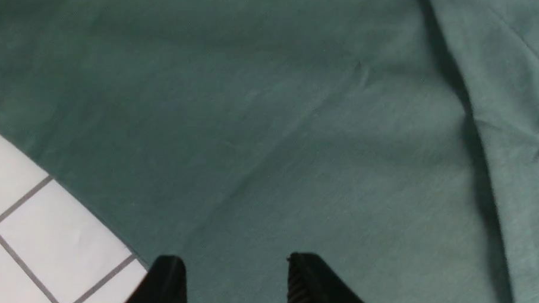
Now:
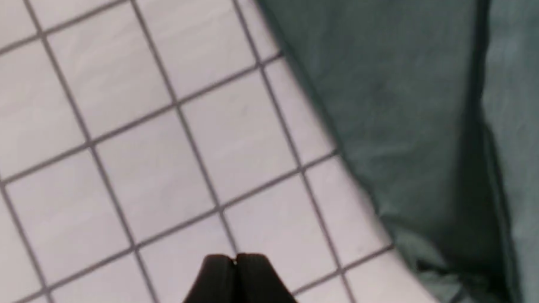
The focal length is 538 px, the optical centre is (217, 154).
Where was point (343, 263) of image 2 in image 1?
out of view
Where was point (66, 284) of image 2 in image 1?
out of view
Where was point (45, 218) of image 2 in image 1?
out of view
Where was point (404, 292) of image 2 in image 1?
out of view
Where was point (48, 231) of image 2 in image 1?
out of view
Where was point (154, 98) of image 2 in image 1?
out of view
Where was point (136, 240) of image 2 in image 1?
out of view
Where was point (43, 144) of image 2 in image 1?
out of view
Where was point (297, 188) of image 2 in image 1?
out of view
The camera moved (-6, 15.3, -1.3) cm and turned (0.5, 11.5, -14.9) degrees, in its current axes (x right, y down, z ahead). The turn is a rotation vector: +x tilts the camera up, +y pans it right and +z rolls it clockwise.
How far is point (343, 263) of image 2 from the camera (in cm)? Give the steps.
Match in image 1: out of view, so can't triangulate
Estimated depth ≈ 25.5 cm
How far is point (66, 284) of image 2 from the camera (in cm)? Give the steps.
Match in image 1: out of view, so can't triangulate
Estimated depth ≈ 24.0 cm
